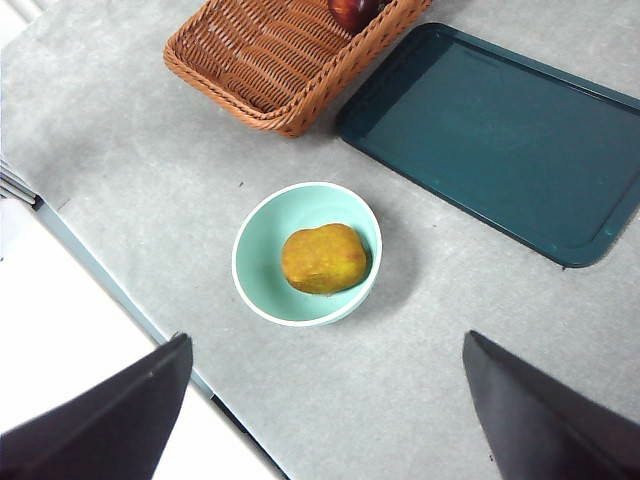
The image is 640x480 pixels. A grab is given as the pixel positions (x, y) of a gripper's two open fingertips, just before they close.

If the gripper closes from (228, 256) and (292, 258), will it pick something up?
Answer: Yes

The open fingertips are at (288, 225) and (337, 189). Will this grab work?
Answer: No

